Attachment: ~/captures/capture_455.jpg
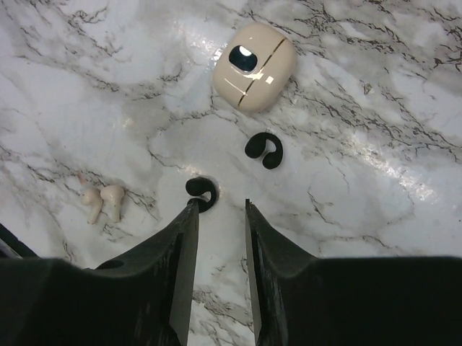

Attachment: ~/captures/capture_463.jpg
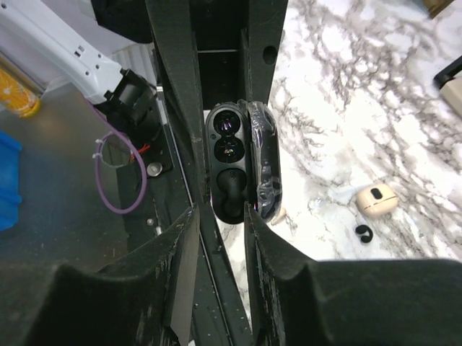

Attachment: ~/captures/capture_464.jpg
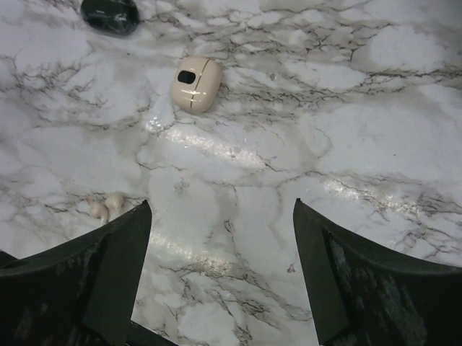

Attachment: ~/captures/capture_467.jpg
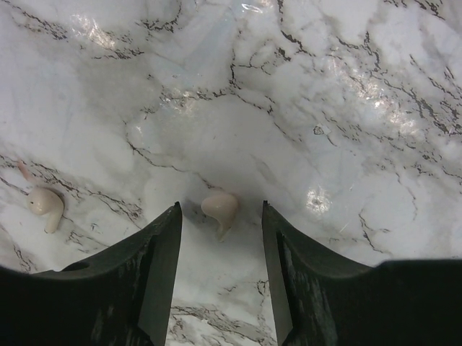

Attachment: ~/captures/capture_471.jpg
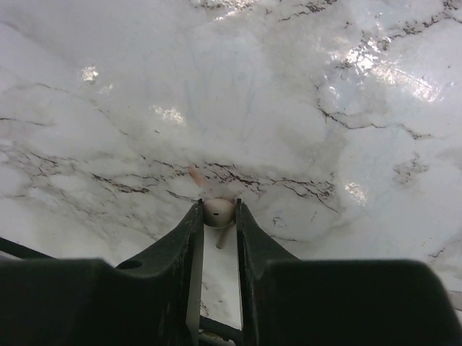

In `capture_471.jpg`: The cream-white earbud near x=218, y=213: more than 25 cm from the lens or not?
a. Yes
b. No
b. No
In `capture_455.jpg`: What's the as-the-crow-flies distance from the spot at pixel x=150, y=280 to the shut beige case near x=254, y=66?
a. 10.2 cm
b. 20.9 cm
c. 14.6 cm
c. 14.6 cm
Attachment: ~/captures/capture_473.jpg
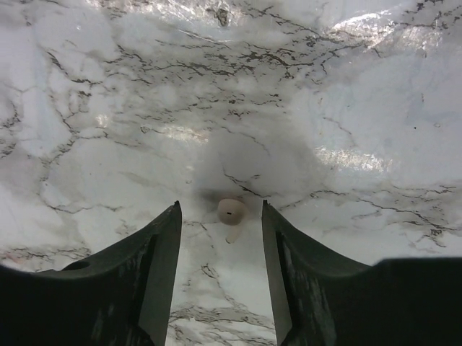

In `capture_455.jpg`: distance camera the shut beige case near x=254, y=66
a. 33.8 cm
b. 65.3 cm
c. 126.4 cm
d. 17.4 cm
d. 17.4 cm
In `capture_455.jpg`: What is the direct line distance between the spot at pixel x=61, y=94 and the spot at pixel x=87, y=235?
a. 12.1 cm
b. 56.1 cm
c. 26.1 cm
a. 12.1 cm
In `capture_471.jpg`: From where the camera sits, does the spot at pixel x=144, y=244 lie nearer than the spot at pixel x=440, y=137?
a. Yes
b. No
b. No
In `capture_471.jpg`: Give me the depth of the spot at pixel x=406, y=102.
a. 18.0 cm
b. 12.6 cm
b. 12.6 cm
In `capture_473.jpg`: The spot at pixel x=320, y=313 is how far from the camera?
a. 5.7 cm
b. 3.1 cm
a. 5.7 cm
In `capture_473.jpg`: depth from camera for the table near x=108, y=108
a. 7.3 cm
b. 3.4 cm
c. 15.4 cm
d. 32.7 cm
c. 15.4 cm
